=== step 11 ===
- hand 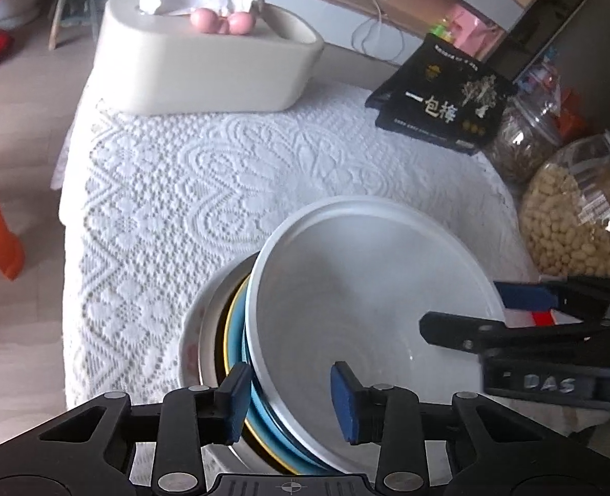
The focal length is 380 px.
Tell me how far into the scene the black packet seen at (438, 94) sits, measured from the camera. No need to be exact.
52 cm.

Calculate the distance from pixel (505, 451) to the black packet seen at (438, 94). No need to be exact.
55 cm.

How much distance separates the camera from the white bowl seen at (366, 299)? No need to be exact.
22 cm.

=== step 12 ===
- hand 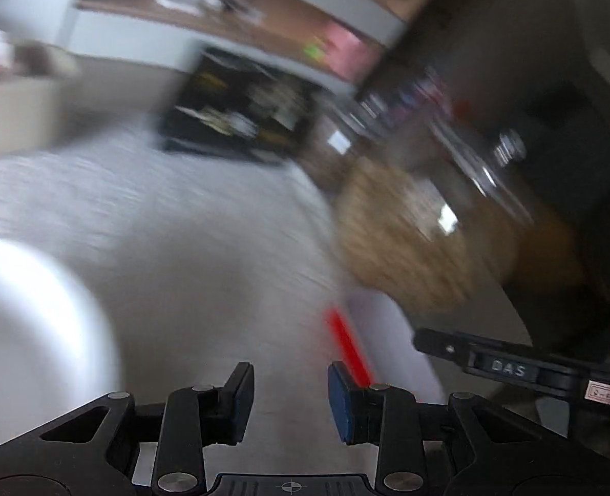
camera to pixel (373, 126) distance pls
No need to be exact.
62 cm.

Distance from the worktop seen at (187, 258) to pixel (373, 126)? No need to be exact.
39 cm.

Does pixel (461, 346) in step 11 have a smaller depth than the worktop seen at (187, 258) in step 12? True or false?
True.

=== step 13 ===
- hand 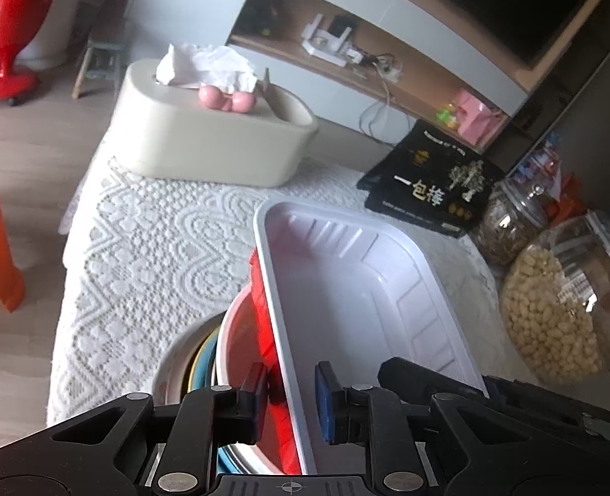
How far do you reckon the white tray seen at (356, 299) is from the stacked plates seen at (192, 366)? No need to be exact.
11 cm.

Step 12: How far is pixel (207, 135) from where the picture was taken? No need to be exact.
51 cm.

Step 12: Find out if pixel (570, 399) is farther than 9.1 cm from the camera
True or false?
True.

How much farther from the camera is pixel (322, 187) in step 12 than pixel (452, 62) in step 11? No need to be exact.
16 cm.

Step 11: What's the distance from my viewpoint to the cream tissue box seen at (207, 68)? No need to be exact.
33 cm.

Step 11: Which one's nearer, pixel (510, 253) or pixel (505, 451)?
Pixel (505, 451).

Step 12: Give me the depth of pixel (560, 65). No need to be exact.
235 cm.

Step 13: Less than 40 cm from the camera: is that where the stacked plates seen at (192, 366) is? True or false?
True.

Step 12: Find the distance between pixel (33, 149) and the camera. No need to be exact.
36 cm.

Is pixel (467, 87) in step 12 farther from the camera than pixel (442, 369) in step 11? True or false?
True.

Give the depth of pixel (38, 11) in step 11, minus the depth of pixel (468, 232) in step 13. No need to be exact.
30 cm.

